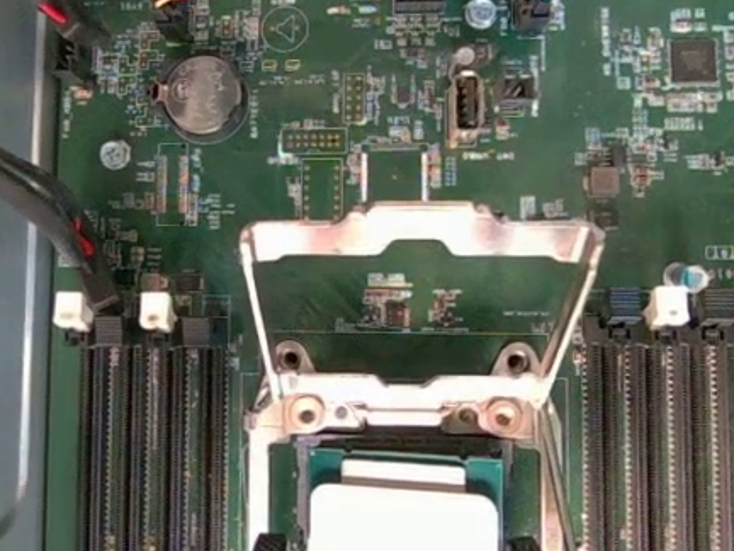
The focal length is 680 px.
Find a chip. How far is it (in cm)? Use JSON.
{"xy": [692, 56], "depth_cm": 16.6}
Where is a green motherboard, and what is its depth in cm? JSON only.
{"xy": [627, 119], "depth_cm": 16.7}
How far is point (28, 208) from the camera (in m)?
0.123
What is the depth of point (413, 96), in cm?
17.2
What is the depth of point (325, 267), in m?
0.170
